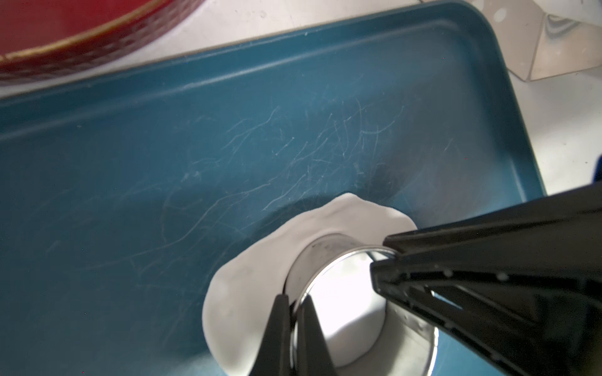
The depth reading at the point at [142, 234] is 3.9 inches.
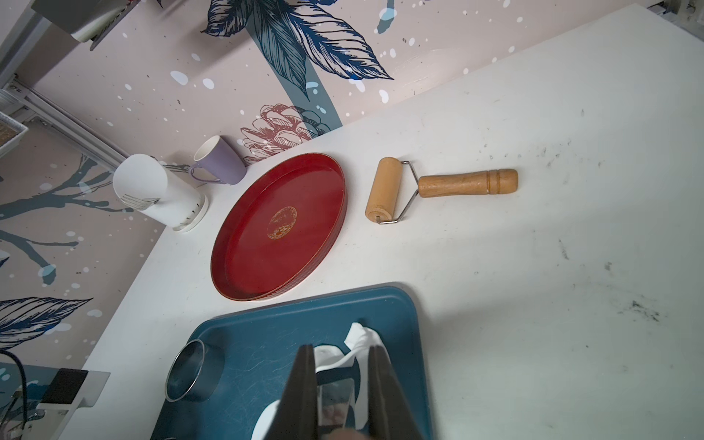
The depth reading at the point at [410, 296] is 11.6 inches.
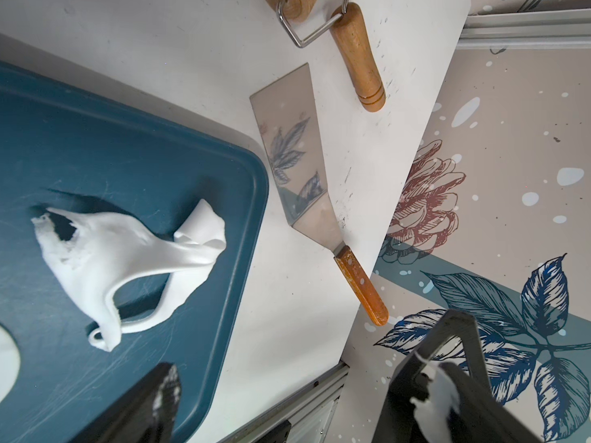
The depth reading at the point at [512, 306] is 18.2 inches.
